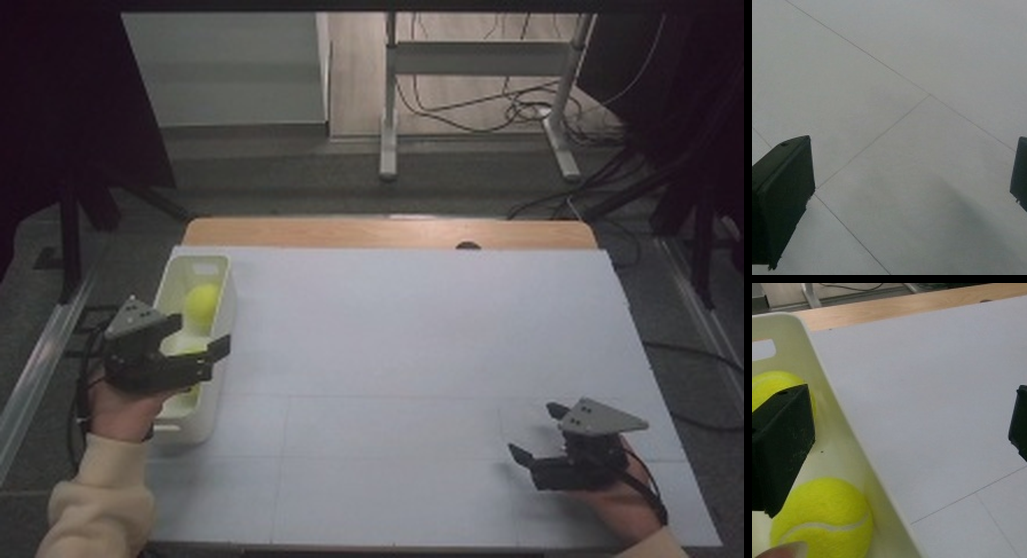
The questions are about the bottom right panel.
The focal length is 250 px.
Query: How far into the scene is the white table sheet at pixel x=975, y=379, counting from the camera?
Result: 13.2 in
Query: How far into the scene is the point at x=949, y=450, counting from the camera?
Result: 10.3 in
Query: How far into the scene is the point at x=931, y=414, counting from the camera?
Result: 11.5 in
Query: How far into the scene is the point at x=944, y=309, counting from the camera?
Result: 17.6 in
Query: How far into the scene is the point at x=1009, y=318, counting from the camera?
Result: 17.6 in
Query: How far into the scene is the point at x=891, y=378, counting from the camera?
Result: 12.8 in
